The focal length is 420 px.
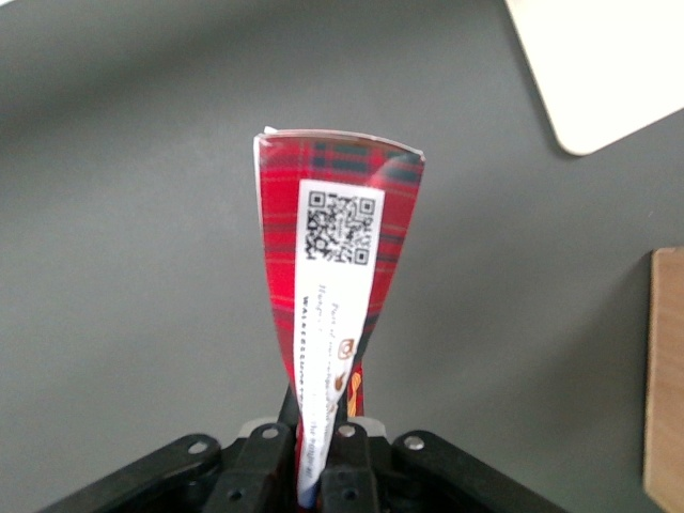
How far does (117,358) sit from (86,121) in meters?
0.29

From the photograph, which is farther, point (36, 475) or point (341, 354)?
point (36, 475)

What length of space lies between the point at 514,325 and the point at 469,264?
0.332ft

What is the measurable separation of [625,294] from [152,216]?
60.1 cm

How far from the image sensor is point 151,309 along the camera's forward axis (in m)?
0.51

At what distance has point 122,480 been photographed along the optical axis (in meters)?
0.10

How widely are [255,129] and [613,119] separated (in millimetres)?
428

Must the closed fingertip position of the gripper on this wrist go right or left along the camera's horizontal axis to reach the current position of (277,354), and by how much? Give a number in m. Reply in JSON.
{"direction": "left", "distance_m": 0.074}

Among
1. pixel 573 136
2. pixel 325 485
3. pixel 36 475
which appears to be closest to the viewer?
pixel 325 485

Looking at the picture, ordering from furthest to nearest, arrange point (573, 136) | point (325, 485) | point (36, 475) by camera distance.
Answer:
point (36, 475)
point (573, 136)
point (325, 485)

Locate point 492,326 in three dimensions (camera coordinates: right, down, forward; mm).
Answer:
(190, 83, 534)

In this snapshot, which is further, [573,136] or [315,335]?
[573,136]

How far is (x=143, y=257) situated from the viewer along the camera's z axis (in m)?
0.50

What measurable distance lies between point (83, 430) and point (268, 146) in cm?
59.3

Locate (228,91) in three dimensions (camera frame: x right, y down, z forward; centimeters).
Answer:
(-13.4, -19.6, 47.4)

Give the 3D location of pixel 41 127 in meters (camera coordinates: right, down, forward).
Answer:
(-0.347, -0.153, 0.470)

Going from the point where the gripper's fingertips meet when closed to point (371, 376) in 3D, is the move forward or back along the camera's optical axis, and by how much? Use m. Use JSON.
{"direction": "forward", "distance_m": 0.375}

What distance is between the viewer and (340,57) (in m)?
0.47

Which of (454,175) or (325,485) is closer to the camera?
(325,485)

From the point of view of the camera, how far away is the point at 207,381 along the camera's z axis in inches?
20.85

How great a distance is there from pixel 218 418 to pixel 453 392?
0.31 m

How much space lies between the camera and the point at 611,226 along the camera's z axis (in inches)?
20.37

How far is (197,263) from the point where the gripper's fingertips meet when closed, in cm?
38.5

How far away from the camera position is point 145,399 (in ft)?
1.74

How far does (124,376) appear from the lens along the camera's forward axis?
0.52 m

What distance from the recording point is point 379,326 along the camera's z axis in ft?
1.74

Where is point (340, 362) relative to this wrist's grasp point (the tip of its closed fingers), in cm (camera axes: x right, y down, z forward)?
(1.1, -2.8, -6.4)
